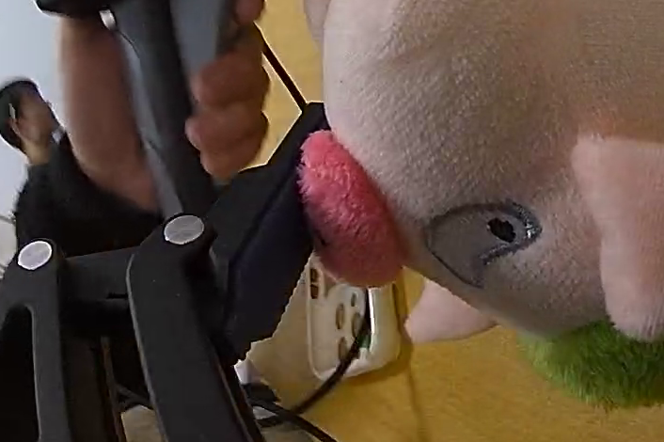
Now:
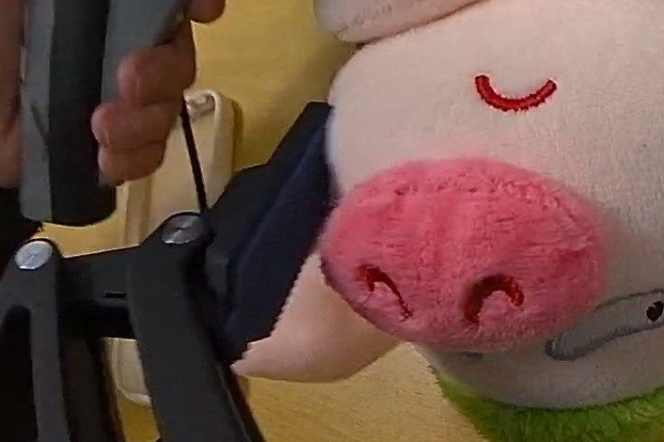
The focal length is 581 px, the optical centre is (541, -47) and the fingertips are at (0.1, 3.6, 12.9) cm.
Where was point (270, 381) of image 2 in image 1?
[431, 347]
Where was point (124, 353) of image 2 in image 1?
[317, 329]
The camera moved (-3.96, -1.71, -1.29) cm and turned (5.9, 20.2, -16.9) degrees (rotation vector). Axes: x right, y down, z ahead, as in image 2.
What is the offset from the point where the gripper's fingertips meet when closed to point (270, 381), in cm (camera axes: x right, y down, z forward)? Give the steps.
In image 1: (431, 347)
Lens distortion: too large to triangulate
Depth by eye ≈ 15.8 cm
Right of the camera ≈ -10.3 cm
Down from the camera ≈ 16.3 cm
From the fingertips = (right, down, depth) − fingertips = (-10.3, 16.3, 15.8) − (0.1, 3.6, 12.9) = (-10.4, 12.7, 2.9) cm
Between the fingers? no
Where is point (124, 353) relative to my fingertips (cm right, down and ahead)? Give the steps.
In image 1: (317, 329)
Lens distortion: too large to triangulate
Depth by eye ≈ 17.1 cm
Right of the camera ≈ -19.8 cm
Down from the camera ≈ 19.0 cm
From the fingertips = (right, down, depth) − fingertips = (-19.8, 19.0, 17.1) − (0.1, 3.6, 12.9) = (-19.9, 15.4, 4.2) cm
Between the fingers? no
